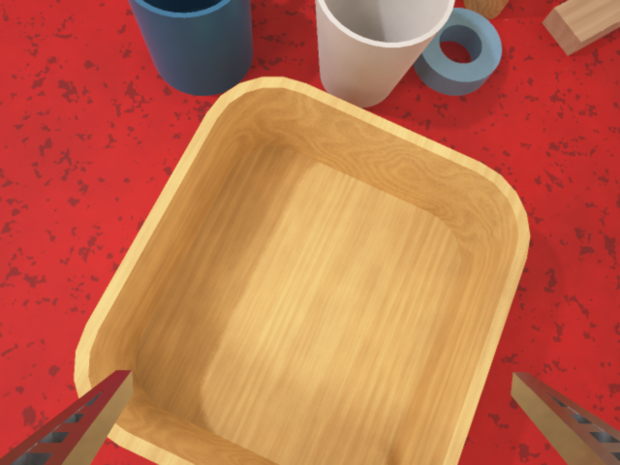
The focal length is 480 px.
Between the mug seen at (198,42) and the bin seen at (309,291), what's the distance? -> 17 centimeters
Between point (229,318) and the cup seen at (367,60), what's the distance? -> 18 centimeters
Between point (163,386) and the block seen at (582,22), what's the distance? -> 39 centimeters
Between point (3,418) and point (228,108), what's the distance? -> 22 centimeters
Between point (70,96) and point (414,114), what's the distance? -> 24 centimeters
